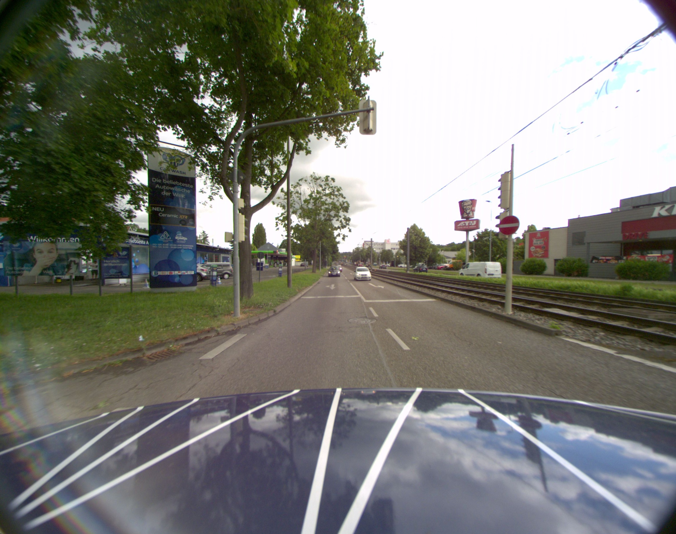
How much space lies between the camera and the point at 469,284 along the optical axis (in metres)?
17.0

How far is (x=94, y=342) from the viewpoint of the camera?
192 inches

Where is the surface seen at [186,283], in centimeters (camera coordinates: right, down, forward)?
(-823, 73, 1274)

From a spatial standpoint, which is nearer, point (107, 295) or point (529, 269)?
point (107, 295)

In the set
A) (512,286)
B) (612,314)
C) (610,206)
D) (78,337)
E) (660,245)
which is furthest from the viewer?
(610,206)

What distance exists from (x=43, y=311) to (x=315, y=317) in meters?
8.97

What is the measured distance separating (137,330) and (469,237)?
53974 mm

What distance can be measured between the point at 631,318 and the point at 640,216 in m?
32.7

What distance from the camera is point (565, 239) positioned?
33.1 m

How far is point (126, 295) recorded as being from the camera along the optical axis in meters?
12.0

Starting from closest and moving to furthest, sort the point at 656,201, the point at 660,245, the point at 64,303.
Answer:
1. the point at 64,303
2. the point at 660,245
3. the point at 656,201

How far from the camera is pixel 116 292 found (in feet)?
46.5

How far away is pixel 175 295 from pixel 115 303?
267cm

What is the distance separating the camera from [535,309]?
7425 millimetres

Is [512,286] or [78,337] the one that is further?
[512,286]

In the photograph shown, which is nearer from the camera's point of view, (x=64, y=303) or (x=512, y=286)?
(x=64, y=303)

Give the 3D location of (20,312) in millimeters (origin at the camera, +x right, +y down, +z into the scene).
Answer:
(-10365, 1398, 7724)

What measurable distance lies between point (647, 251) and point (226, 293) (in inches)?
1630

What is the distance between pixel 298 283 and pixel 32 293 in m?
14.6

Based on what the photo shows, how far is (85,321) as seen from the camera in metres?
6.38

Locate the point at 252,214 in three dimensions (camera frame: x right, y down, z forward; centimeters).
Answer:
(-346, -219, 947)

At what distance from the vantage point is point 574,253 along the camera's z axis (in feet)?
105

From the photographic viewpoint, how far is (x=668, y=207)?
78.5 feet
